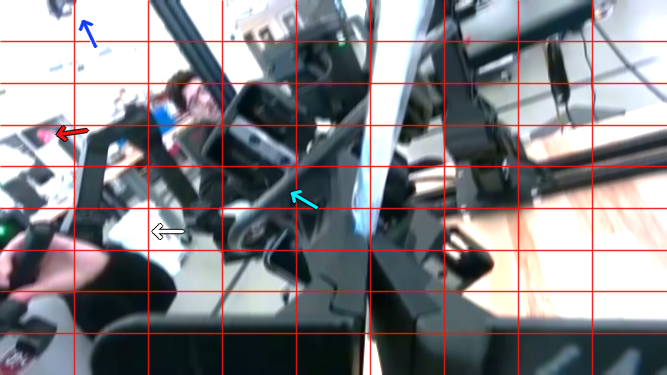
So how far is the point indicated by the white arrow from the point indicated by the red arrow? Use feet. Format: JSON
{"result_ft": 4}
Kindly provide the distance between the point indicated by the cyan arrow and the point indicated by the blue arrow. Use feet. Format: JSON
{"result_ft": 17}
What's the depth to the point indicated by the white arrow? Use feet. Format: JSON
{"result_ft": 10}
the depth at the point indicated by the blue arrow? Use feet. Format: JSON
{"result_ft": 13}
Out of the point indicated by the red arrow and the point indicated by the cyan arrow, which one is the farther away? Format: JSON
{"result": "point indicated by the red arrow"}
